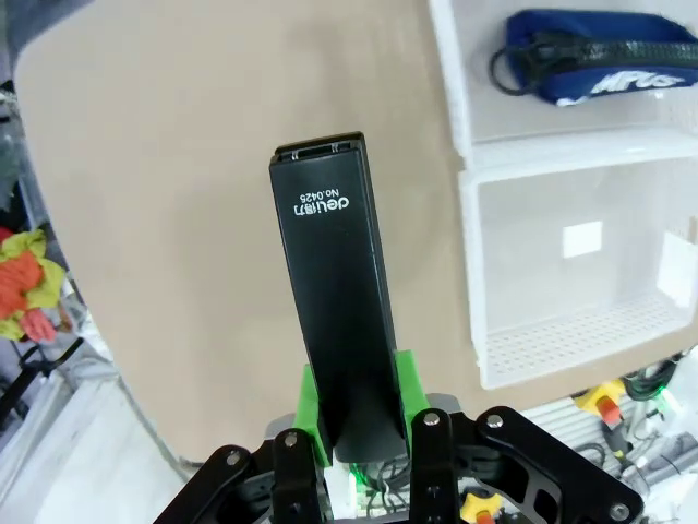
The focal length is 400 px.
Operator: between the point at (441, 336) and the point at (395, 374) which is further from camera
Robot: point at (441, 336)
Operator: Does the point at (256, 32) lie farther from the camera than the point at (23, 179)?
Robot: no
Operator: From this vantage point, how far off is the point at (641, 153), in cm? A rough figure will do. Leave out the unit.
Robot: 27
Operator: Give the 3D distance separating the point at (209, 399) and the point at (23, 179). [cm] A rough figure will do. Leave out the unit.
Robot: 128
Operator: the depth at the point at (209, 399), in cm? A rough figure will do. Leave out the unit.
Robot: 46
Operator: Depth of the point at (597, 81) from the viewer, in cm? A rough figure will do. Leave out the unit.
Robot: 25
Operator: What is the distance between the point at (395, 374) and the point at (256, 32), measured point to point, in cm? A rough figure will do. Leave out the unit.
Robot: 31
